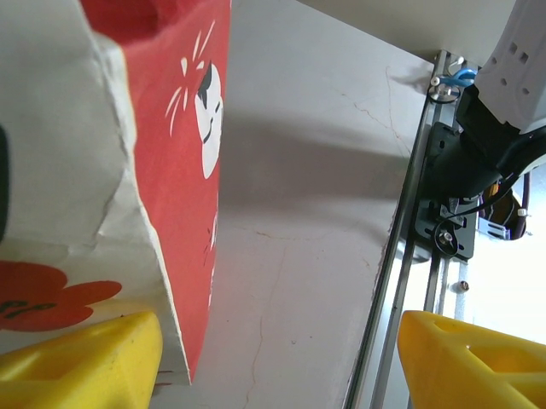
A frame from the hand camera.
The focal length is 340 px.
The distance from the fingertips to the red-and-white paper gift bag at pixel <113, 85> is 7.3 cm.
